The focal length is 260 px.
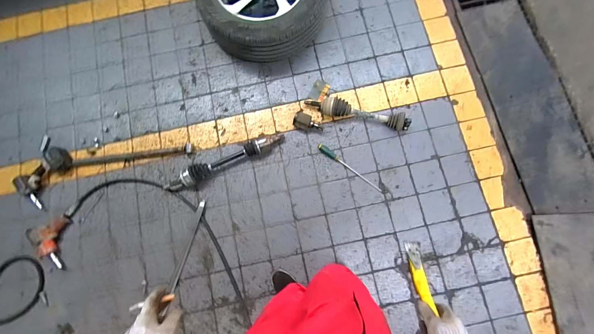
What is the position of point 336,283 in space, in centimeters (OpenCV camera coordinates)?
(9.8, 28.8, 64.1)

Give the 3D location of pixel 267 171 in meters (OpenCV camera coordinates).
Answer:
(-0.150, 0.021, 1.323)

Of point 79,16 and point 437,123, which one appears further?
point 79,16

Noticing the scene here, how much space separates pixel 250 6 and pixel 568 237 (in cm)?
189.7

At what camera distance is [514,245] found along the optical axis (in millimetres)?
1237

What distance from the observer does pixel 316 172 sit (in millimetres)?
1317

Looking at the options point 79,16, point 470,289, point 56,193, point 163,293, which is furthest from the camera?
point 79,16

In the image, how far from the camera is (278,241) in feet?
4.134

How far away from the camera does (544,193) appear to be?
1283mm

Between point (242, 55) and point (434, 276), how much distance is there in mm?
1415

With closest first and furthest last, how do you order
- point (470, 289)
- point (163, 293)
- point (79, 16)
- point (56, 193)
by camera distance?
1. point (163, 293)
2. point (470, 289)
3. point (56, 193)
4. point (79, 16)

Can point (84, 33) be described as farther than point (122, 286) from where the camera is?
Yes

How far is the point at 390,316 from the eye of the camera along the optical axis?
1188mm

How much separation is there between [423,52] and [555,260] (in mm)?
1198

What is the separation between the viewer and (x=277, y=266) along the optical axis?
1.238 meters

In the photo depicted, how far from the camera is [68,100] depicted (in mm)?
1415

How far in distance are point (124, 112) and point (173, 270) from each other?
0.874m

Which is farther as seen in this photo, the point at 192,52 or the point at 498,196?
the point at 192,52

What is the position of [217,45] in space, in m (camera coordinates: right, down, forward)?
(-0.438, -0.671, 1.432)

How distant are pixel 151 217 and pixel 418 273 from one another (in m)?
1.223

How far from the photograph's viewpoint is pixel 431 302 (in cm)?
58.7

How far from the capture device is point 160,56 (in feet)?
4.745

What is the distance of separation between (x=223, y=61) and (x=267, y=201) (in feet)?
2.636
